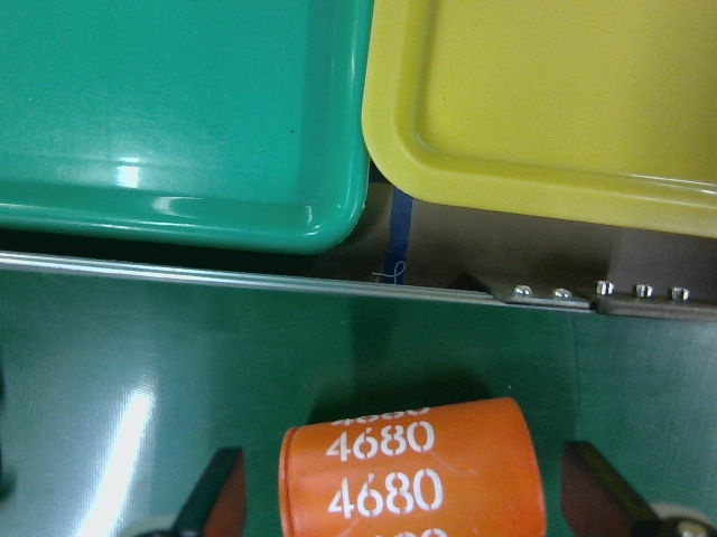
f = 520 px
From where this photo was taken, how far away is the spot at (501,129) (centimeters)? 25 cm
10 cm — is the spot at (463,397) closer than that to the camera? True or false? False
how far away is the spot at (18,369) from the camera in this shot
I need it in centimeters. 20 cm
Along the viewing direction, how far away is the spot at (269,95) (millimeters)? 246 mm
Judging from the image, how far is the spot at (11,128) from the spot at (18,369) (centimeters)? 13 cm
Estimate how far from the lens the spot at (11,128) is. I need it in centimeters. 25 cm
